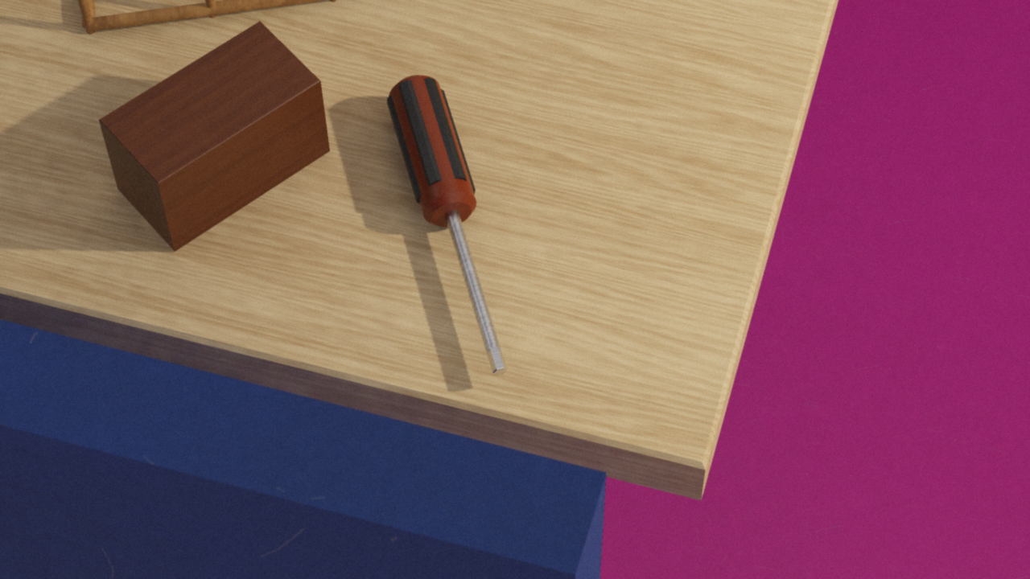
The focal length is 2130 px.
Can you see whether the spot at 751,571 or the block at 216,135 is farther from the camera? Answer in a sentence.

The spot at 751,571 is the farther one.

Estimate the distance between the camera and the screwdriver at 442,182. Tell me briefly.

88.8 centimeters or so.

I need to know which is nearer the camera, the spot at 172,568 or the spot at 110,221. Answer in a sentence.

The spot at 172,568 is in front.

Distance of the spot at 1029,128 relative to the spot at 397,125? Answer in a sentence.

It's about 111.1 centimeters.

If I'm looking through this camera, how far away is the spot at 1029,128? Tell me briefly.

Close to 189.9 centimeters.

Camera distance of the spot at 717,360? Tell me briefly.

Roughly 86.7 centimeters.

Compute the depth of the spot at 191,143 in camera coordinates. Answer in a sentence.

It's roughly 86.8 centimeters from the lens.

